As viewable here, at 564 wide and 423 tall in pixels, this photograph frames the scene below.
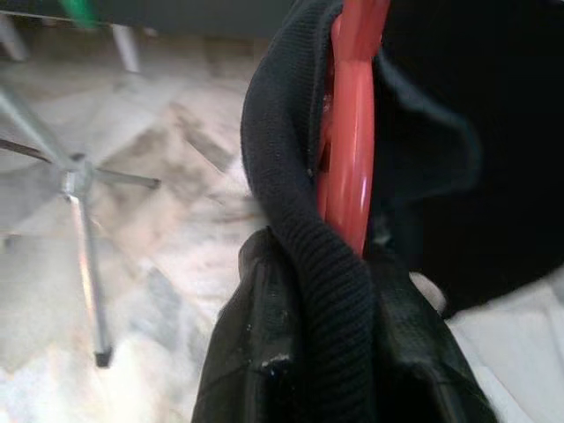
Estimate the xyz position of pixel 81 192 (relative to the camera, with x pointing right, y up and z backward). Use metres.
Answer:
(-0.356, 0.035, -0.622)

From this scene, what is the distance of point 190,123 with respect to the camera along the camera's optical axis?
1.083 meters

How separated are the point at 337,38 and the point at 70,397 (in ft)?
2.689

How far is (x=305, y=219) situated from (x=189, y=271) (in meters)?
0.794

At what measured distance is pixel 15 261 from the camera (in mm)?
815

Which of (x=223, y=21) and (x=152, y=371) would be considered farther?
(x=223, y=21)

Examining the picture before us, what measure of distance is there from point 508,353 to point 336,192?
90.2 cm

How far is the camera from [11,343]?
28.34 inches

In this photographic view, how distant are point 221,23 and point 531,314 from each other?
106.4cm

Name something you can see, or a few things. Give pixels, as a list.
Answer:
- red hanger (352,150)

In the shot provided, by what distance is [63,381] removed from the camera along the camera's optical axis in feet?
2.246

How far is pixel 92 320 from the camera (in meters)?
0.679

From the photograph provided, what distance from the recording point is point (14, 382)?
68.1 cm

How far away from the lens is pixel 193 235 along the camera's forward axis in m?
0.868

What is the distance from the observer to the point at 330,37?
0.086 meters

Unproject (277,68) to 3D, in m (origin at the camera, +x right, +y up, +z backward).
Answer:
(-0.002, 0.043, -0.105)

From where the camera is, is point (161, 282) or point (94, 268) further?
point (161, 282)

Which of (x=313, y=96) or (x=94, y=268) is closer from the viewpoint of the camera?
(x=313, y=96)
